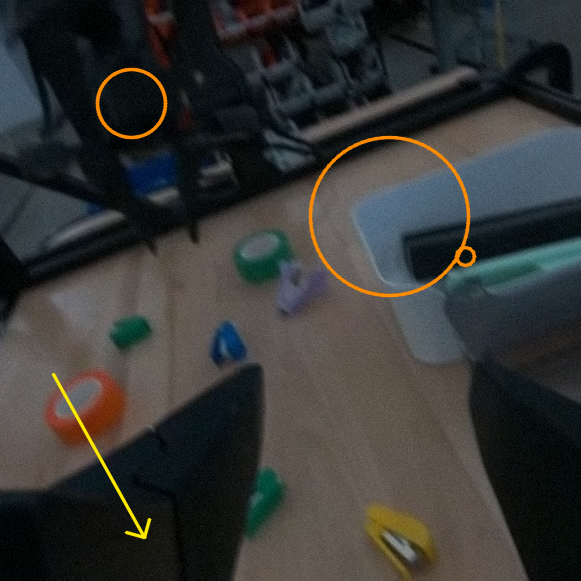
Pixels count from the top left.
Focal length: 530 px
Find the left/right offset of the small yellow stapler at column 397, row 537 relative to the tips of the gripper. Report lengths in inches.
right: 1.3 inches
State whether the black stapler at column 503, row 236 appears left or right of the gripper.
right
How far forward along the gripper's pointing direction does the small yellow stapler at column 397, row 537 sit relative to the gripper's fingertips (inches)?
4.5 inches
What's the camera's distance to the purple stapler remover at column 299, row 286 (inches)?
18.9 inches
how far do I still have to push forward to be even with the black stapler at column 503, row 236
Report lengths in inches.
11.5 inches
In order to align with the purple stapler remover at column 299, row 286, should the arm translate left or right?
left
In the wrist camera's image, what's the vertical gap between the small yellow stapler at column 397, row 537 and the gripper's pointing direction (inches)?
down: 6.3 inches
